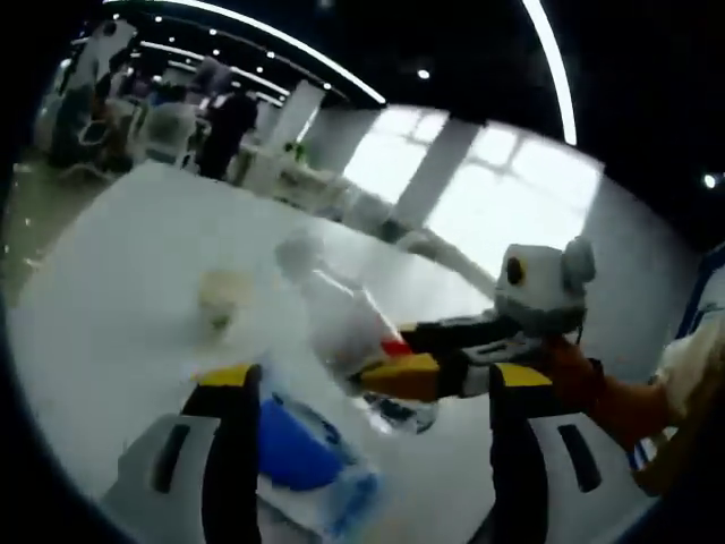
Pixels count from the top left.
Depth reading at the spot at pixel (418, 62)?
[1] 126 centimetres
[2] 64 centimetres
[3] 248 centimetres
3
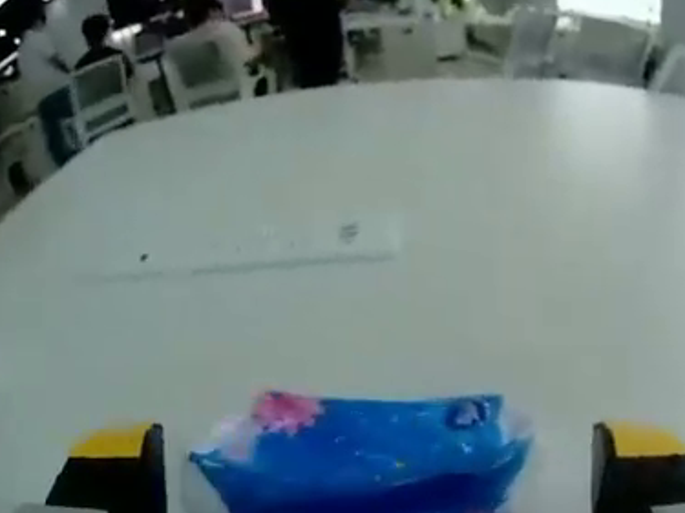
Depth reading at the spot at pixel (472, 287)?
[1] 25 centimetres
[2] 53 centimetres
1
